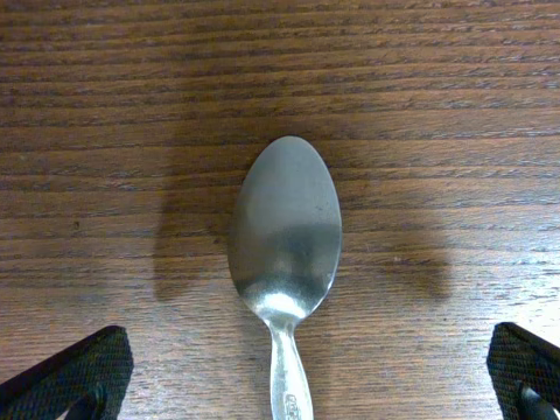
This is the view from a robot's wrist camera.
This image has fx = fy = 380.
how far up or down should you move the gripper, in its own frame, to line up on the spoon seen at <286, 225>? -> Up: 0.029 metres.
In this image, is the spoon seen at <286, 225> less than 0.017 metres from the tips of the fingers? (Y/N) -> N.
